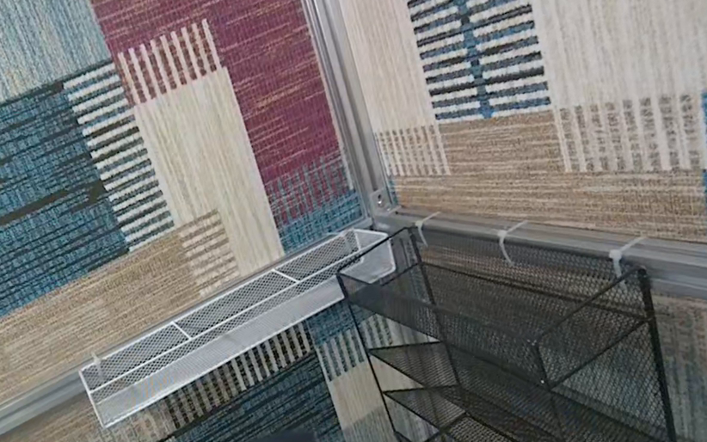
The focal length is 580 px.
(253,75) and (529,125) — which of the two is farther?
(253,75)

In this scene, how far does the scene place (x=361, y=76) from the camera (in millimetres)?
854

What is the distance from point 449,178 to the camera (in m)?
0.799

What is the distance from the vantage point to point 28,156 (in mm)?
648

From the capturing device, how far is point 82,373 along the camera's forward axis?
0.657m

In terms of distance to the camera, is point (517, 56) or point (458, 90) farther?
point (458, 90)

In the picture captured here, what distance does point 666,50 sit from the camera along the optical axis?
0.549 meters

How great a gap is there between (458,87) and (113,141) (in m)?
0.411

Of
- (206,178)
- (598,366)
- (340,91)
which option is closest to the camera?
(598,366)

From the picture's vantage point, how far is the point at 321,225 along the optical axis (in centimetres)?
88.9

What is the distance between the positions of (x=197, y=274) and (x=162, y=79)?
0.244 metres

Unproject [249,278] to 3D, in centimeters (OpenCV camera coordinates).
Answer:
(-14.7, 7.5, 81.3)

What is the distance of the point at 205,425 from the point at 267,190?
33.2 cm

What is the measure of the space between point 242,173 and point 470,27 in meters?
0.317

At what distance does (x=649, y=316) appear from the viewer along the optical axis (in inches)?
22.65

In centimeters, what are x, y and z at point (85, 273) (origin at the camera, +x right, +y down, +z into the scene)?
(-34.3, 5.9, 69.3)

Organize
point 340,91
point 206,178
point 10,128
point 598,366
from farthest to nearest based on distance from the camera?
1. point 340,91
2. point 206,178
3. point 598,366
4. point 10,128

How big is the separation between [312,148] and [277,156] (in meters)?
0.057

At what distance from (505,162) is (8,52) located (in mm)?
576

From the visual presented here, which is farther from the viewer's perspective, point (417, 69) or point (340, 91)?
point (340, 91)

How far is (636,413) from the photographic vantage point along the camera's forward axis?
0.698 m

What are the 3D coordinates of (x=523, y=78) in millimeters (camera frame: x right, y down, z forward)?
(155, -125, 659)

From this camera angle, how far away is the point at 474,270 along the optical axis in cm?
76.0
